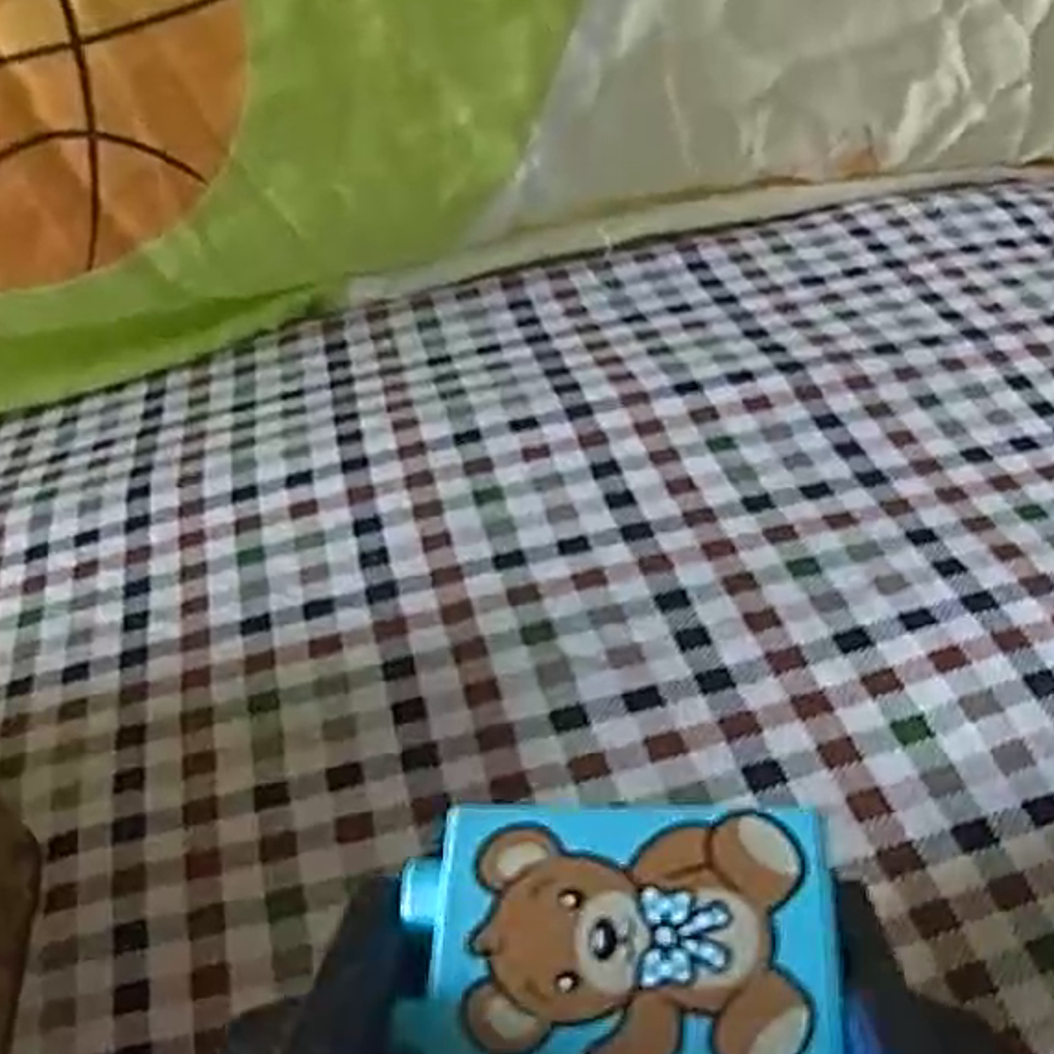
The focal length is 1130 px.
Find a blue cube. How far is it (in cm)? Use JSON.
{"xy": [634, 1001], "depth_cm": 9.7}
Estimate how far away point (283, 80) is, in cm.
25.3
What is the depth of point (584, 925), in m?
0.103
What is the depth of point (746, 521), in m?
0.239
